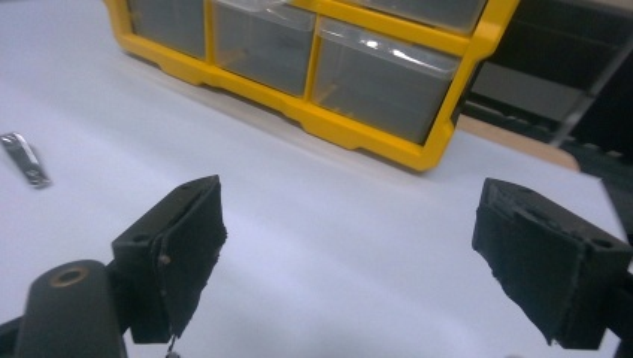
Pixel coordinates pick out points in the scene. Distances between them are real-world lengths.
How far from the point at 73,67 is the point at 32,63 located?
0.039 meters

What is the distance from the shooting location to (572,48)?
1420 mm

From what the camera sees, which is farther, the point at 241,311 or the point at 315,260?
the point at 315,260

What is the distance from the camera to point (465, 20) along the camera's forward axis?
22.5 centimetres

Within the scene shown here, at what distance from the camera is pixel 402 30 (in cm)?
24.3

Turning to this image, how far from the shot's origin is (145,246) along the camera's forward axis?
0.063 m

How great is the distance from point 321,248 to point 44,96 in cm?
29.8

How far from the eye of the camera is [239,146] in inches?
11.35

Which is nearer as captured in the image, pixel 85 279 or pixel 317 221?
pixel 85 279

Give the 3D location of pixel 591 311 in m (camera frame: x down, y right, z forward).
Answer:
(0.027, 0.057, 0.066)

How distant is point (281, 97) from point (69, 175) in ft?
0.611

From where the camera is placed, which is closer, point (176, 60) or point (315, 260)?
point (315, 260)

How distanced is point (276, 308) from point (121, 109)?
24.6 centimetres

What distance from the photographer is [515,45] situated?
4.955ft

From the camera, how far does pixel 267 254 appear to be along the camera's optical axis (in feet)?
0.679

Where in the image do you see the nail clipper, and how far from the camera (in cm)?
[21, 158], 22.5 cm

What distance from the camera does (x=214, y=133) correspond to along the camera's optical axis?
298mm

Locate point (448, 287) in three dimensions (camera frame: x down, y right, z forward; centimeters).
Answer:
(7.0, 8.6, 20.9)
